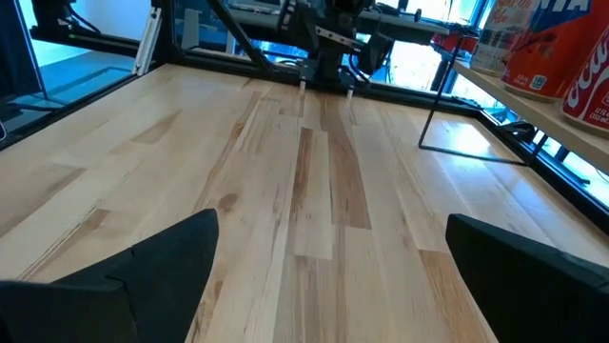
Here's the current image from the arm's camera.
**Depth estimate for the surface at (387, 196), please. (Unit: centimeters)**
Roughly 38.8 centimetres.

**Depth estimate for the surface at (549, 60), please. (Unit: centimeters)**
Roughly 29.0 centimetres.

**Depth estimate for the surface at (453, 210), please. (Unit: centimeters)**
Roughly 38.6 centimetres.

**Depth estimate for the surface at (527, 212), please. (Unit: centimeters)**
Roughly 41.2 centimetres.

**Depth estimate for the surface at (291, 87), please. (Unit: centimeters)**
Roughly 69.3 centimetres.

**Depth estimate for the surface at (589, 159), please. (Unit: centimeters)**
Roughly 22.0 centimetres.

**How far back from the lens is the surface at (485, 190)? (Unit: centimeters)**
About 44.6 centimetres.

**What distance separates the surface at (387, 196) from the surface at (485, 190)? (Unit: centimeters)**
I get 16.9 centimetres.

